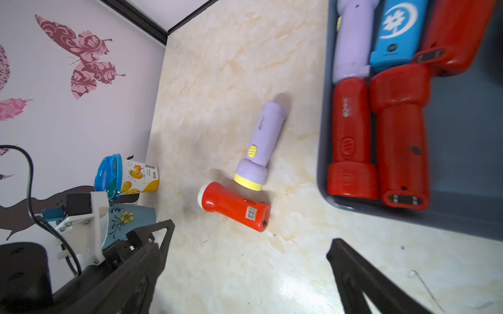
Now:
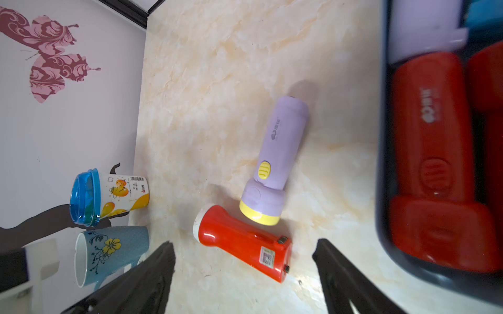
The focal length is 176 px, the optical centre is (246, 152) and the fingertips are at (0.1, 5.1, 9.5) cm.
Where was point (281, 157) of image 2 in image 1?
[265, 143]
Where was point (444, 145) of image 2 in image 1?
[352, 130]
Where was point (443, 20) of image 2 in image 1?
[357, 59]
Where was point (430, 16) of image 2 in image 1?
[350, 57]
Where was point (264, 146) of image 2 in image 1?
[253, 135]
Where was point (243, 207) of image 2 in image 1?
[236, 177]
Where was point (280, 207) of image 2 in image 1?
[263, 178]
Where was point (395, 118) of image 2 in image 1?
[332, 115]
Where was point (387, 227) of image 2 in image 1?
[325, 183]
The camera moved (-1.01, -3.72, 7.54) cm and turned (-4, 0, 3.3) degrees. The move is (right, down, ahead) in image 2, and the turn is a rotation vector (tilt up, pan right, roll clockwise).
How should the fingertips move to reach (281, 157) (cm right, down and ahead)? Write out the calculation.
In image 1: (265, 143)
Lens distortion: small
With the camera's turn undone = (265, 143) rotated by (4, 0, -3.3) degrees = (264, 130)
Disparity in y = 130 - 157 = -27 px
Pixels from centre = 130 - 152 = -22 px
Depth = (focal length * move down - pixels from centre * move ahead) / disparity = (176 * (-3.72) - (-22) * 7.54) / (-27) = (-654.72 - (-165.88)) / (-27) = -488.84 / (-27) = 18.1 cm
Right of the camera = (x - centre x) * depth / focal length = (281 - 246) * 18.1 / 176 = 3.6 cm
Down from the camera = (y - centre y) * depth / focal length = (157 - 152) * 18.1 / 176 = 0.5 cm
Offset = (right, down, depth) - fingertips = (3.6, 0.5, 18.1) - (0.1, 5.1, 9.5) = (3.5, -4.6, 8.6) cm
If I closed now, would that point be between the fingertips? no
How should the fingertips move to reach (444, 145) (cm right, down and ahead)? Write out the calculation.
In image 1: (352, 130)
Lens distortion: small
With the camera's turn undone = (352, 130) rotated by (4, 0, -3.3) degrees = (352, 111)
Disparity in x = 352 - 444 = -92 px
Pixels from centre = 352 - 246 = 106 px
Depth = (focal length * move right - pixels from centre * move ahead) / disparity = (176 * (-1.01) - 106 * 7.54) / (-92) = (-177.76 - 799.24) / (-92) = -977 / (-92) = 10.6 cm
Right of the camera = (x - centre x) * depth / focal length = (444 - 246) * 10.6 / 176 = 11.9 cm
Down from the camera = (y - centre y) * depth / focal length = (145 - 152) * 10.6 / 176 = -0.4 cm
Offset = (right, down, depth) - fingertips = (11.9, -0.4, 10.6) - (0.1, 5.1, 9.5) = (11.8, -5.5, 1.1) cm
If I closed now, would that point be between the fingertips? no
